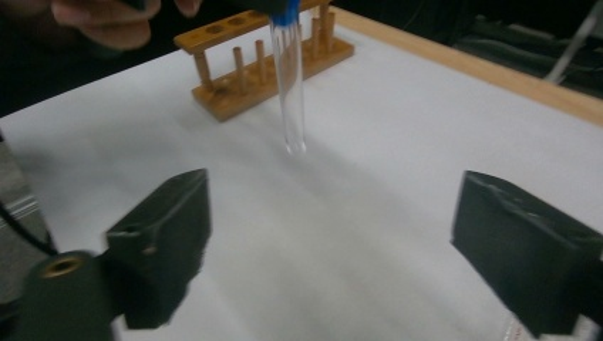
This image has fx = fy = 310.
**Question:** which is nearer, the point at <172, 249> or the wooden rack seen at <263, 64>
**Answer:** The closer one is the point at <172, 249>.

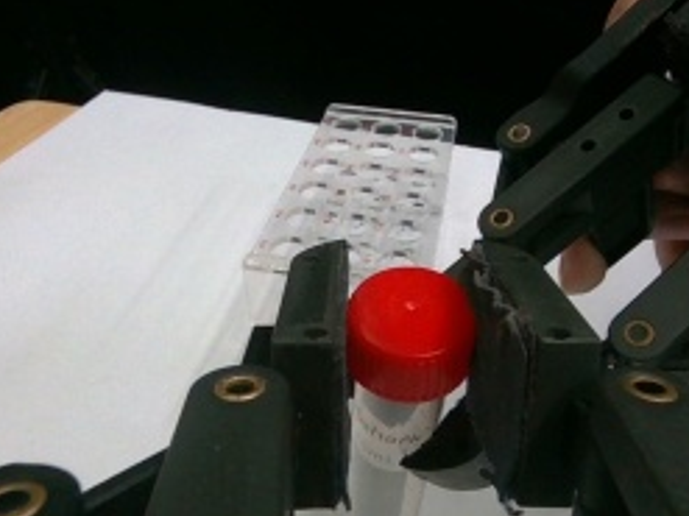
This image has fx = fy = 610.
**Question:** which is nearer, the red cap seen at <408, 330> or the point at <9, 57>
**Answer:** The closer one is the red cap seen at <408, 330>.

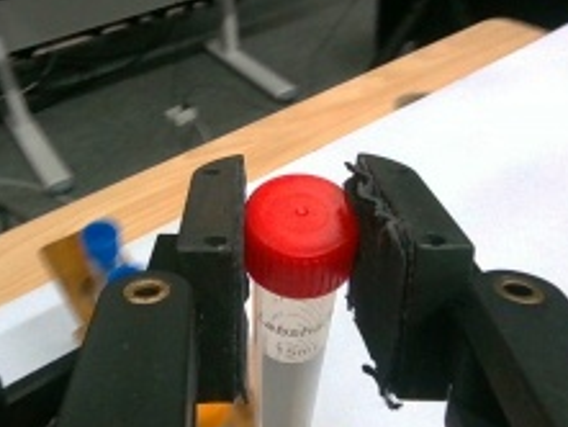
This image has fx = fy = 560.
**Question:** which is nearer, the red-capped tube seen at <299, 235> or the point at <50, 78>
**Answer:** The closer one is the red-capped tube seen at <299, 235>.

